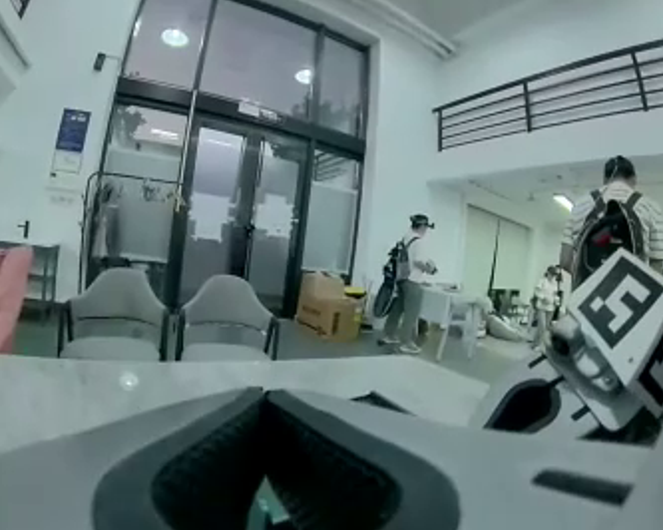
Measured in 3D, the distance from point (216, 0) to point (62, 86) is 247 centimeters.
As far as I can tell, point (214, 0) is 306 centimeters from the camera.
The distance between the lens and point (490, 351) is 458 centimeters.
The distance from point (200, 98) to point (214, 0) is 161 centimeters.
Comparing how far point (275, 52) and point (200, 98) are from the camera, the farther is point (275, 52).
The distance from point (385, 170) to point (275, 52) is 241 centimeters.
Point (62, 86) is at a depth of 200 centimeters.
Seen from the camera, point (216, 0) lies at a depth of 308 centimeters.
